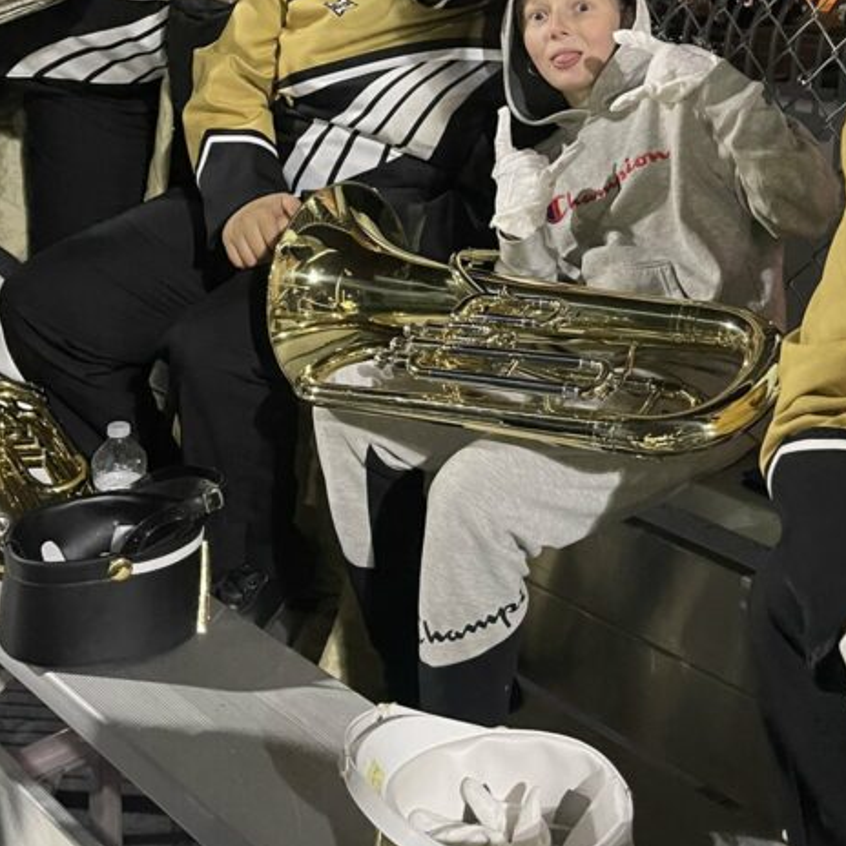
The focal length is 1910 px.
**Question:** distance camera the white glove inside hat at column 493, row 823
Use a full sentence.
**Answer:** From where the picture was taken, the white glove inside hat at column 493, row 823 is about 1.42 meters away.

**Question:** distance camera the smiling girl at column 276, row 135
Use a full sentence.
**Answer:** From where the picture was taken, the smiling girl at column 276, row 135 is about 2.40 meters away.

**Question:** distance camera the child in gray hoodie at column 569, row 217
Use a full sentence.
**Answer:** From where the picture was taken, the child in gray hoodie at column 569, row 217 is about 1.95 meters away.

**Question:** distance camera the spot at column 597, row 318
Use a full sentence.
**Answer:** From where the picture was taken, the spot at column 597, row 318 is about 1.81 meters away.

